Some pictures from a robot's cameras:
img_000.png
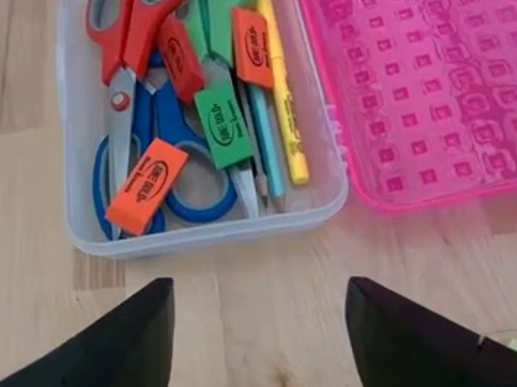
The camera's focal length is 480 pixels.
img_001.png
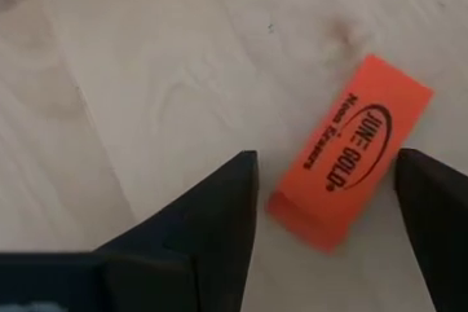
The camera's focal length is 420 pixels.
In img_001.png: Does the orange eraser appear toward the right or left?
right
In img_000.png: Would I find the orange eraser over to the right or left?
left
